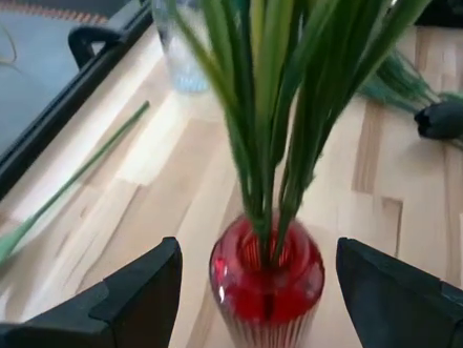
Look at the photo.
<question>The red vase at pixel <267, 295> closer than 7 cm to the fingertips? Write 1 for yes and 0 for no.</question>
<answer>1</answer>
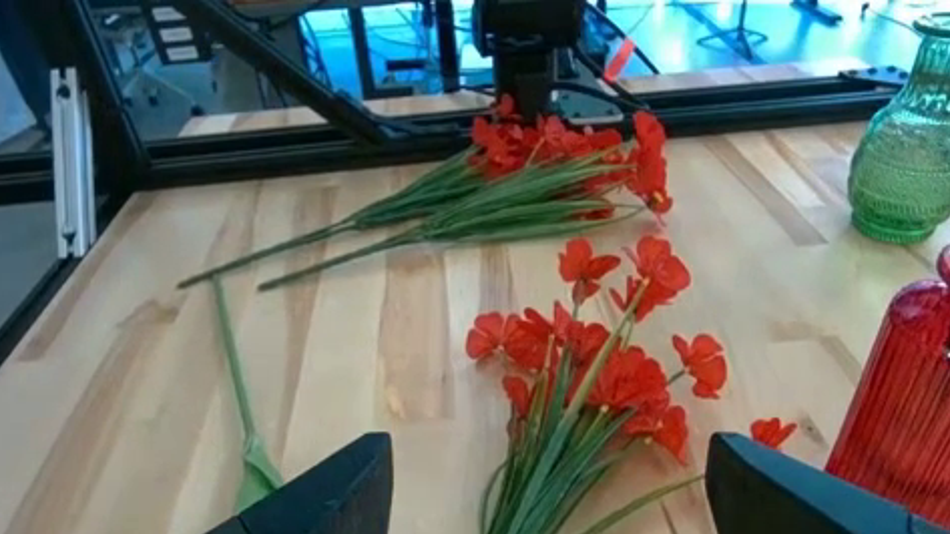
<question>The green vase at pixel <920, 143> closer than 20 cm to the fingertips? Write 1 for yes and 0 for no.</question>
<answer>0</answer>
